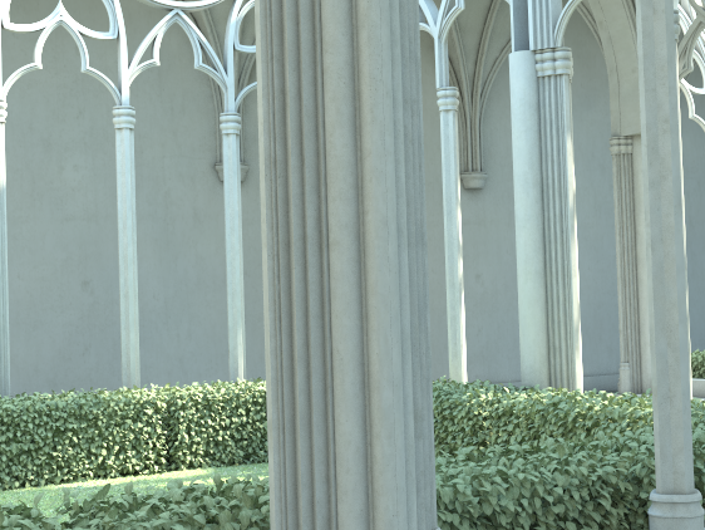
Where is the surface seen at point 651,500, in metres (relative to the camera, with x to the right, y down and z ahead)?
(1.37, 1.08, 5.04)

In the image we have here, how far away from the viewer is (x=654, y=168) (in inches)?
200

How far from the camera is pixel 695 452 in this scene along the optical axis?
5761 millimetres

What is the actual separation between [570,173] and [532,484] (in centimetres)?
557

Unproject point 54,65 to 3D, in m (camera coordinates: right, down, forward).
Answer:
(-4.37, -2.92, 16.49)

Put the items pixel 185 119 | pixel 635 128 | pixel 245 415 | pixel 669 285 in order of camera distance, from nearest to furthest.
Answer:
pixel 669 285 < pixel 245 415 < pixel 635 128 < pixel 185 119

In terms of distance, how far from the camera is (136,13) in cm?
1711

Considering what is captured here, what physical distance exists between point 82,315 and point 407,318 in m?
13.0

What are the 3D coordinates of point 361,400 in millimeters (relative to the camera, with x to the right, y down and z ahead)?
(35, 494, 4075)

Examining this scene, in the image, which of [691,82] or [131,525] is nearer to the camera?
[131,525]

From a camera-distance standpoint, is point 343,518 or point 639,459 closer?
point 343,518

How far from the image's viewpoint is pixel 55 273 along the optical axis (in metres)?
16.3

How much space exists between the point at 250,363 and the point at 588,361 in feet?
22.6

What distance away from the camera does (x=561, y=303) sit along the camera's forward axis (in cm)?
1028

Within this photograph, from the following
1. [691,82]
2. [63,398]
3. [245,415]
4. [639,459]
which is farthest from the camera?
[691,82]

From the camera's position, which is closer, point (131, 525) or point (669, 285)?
point (131, 525)

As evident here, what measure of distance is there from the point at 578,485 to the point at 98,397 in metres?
7.01

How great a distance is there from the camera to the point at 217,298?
689 inches

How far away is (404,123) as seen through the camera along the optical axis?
435 cm

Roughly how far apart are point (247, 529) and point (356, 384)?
1.05m

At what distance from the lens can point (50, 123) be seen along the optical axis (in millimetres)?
16419

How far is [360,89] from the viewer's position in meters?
4.11

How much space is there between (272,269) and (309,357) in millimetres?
355
